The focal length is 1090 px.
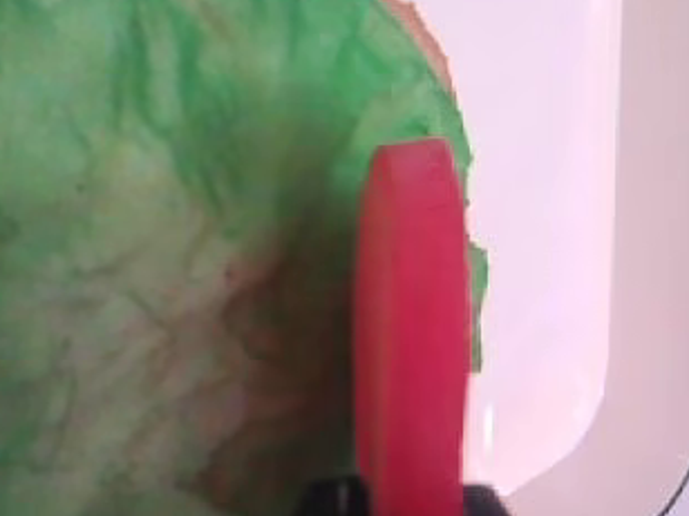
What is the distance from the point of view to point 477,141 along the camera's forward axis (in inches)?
8.47

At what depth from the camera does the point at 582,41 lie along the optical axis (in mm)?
230

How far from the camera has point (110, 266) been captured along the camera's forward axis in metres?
0.136

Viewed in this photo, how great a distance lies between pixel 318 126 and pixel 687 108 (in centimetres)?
11.4

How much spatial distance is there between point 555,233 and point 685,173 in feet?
0.104

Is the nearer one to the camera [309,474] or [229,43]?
[229,43]

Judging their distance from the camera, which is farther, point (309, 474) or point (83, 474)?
point (309, 474)

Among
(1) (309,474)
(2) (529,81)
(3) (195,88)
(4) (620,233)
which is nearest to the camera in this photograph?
(3) (195,88)

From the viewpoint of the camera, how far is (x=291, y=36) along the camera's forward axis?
146mm

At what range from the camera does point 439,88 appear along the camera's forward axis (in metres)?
0.167

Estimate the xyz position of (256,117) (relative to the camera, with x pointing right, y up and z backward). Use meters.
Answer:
(-0.012, 0.019, -0.146)

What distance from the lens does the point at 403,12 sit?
0.534 feet

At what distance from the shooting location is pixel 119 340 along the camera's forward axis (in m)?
0.141

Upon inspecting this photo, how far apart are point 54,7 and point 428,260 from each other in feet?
0.174

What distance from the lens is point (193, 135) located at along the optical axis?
5.52 inches

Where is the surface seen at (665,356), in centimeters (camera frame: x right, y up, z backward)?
(7.7, -2.4, -25.9)

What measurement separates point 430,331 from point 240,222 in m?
0.057

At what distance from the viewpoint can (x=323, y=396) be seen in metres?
0.168

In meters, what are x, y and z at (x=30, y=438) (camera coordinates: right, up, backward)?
(-0.038, -0.022, -0.136)

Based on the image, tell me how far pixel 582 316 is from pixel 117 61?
0.156 meters

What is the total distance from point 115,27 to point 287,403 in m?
0.062

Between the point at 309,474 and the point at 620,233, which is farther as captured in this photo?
the point at 620,233

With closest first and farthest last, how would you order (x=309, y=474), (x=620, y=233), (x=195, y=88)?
(x=195, y=88)
(x=309, y=474)
(x=620, y=233)
